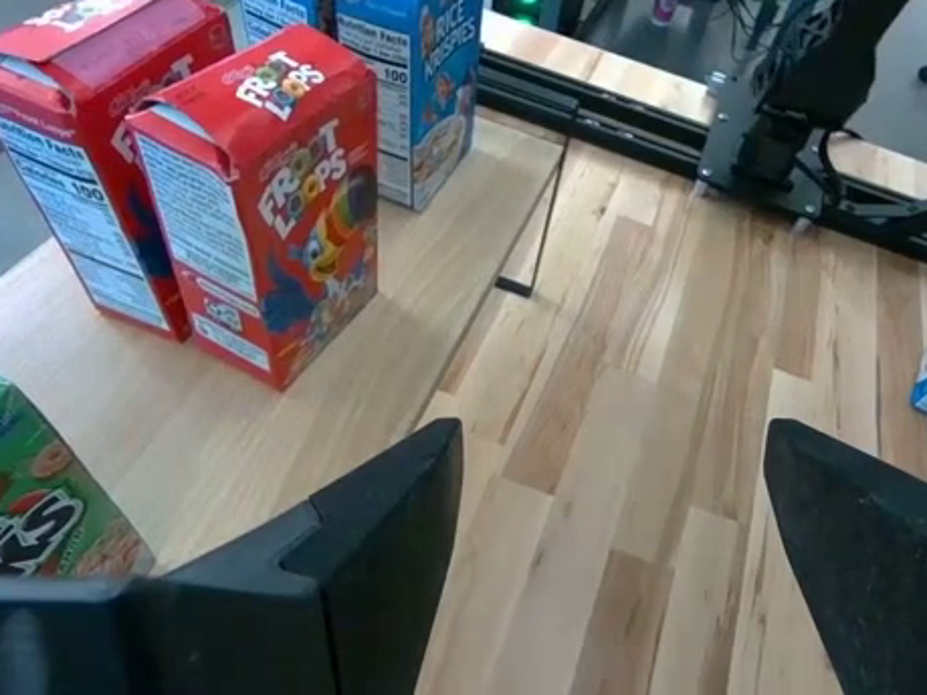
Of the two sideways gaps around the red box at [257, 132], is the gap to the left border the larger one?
no
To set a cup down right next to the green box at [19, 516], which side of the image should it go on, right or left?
left
